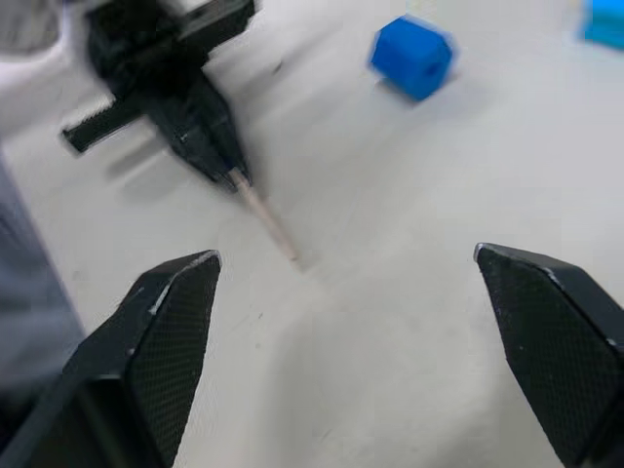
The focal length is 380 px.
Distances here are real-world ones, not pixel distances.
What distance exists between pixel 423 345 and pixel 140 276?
0.096m

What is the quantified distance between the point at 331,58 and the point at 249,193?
106mm

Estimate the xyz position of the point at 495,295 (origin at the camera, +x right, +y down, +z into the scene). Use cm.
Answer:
(4.5, 1.6, 9.4)

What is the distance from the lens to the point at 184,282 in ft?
0.253

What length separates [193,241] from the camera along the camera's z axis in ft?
0.573

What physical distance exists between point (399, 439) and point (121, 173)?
190 millimetres

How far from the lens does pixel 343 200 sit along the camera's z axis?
0.552 feet

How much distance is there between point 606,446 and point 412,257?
9.1cm

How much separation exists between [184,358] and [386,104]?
160 millimetres

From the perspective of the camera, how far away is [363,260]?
0.497ft

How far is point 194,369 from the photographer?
0.266 feet

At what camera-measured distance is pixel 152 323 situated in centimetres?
6.3

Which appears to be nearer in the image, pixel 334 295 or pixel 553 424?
pixel 553 424

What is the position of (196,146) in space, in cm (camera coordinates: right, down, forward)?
(-5.1, -3.7, 17.0)

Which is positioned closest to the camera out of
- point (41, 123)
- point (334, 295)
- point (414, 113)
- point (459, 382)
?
point (459, 382)

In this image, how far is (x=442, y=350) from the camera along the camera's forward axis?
0.128 m

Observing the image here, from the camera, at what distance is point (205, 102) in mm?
180

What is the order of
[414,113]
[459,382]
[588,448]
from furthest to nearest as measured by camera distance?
[414,113], [459,382], [588,448]

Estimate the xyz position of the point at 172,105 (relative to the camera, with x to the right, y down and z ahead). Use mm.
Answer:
(-67, -60, 182)

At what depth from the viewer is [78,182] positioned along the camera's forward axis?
0.216m

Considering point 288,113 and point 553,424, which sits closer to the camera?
point 553,424

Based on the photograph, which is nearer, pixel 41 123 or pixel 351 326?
pixel 351 326

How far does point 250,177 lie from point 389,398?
10.6 centimetres
